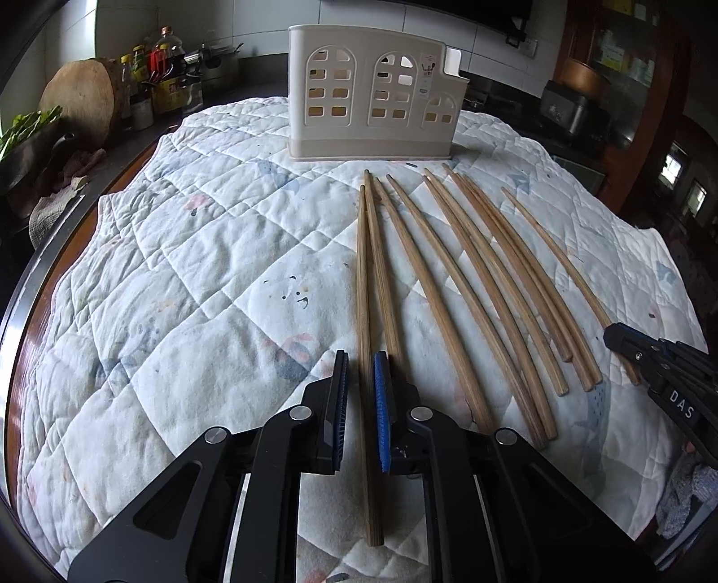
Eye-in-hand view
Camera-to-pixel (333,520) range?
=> Around 81 mm.
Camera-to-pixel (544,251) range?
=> Around 205 mm.
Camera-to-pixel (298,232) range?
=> Around 185 mm.
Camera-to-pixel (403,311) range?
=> Around 150 mm.
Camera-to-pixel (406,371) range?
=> Around 127 mm.
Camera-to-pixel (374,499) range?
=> Around 87 mm.
